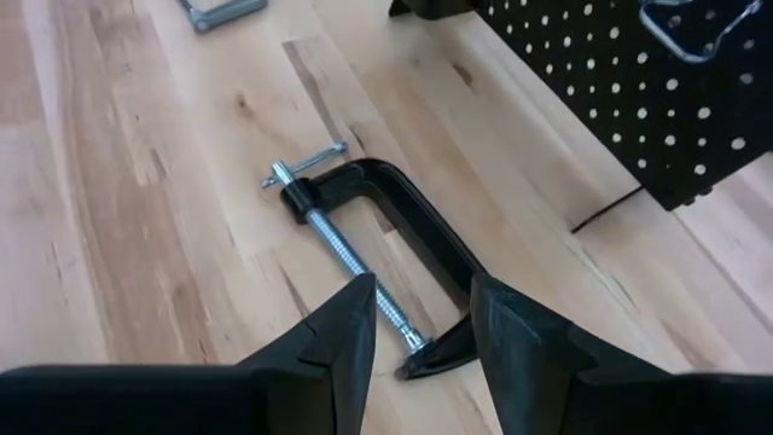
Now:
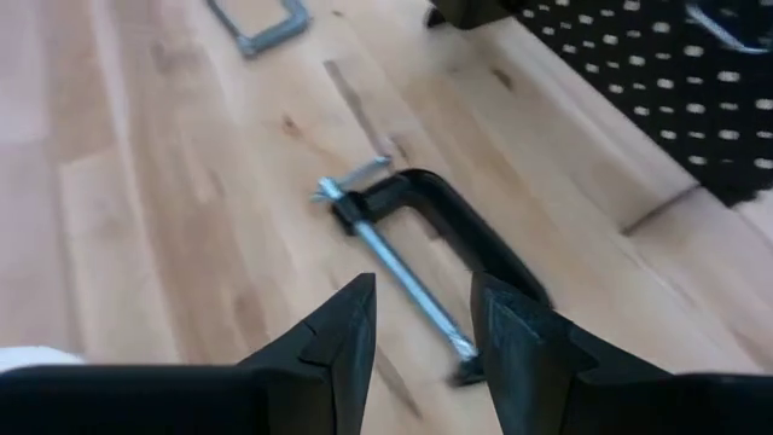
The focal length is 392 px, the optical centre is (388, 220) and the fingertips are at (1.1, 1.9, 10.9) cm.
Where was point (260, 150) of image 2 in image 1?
[208, 130]
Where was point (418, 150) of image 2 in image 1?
[375, 139]
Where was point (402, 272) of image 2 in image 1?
[354, 264]
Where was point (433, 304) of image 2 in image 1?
[385, 296]
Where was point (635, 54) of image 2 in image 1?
[591, 58]
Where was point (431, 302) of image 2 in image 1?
[383, 295]
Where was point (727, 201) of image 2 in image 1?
[666, 204]
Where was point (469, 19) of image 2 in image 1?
[433, 10]
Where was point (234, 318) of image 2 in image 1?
[172, 308]
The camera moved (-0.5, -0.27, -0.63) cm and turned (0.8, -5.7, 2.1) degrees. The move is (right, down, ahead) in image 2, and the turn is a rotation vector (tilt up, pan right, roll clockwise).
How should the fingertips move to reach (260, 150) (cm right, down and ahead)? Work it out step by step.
In image 1: (208, 130)
Lens distortion: small
Corrected for the turn = (208, 130) rotated by (-0.8, 5.7, -2.1) degrees = (251, 145)
Disparity in x = 251 - 260 = -9 px, too small to triangulate
Depth: about 30.4 cm
Right of the camera = (x - centre x) * depth / focal length = (260 - 388) * 30.4 / 392 = -9.9 cm
Down from the camera = (y - centre y) * depth / focal length = (150 - 220) * 30.4 / 392 = -5.4 cm
From the fingertips = (right, down, depth) - fingertips = (-9.9, -5.4, 30.4) - (1.1, 1.9, 10.9) = (-11.0, -7.3, 19.5) cm
Would closing now pinch that exact spot? no
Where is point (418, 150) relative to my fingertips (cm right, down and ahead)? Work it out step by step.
In image 1: (375, 139)
Lens distortion: small
Corrected for the turn = (375, 139) rotated by (-0.8, 5.7, -2.1) degrees = (411, 144)
Disparity in x = 411 - 418 = -7 px, too small to triangulate
Depth: about 30.7 cm
Right of the camera = (x - centre x) * depth / focal length = (418 - 388) * 30.7 / 392 = 2.3 cm
Down from the camera = (y - centre y) * depth / focal length = (150 - 220) * 30.7 / 392 = -5.5 cm
From the fingertips = (right, down, depth) - fingertips = (2.3, -5.5, 30.7) - (1.1, 1.9, 10.9) = (1.2, -7.4, 19.8) cm
Would closing now pinch that exact spot? no
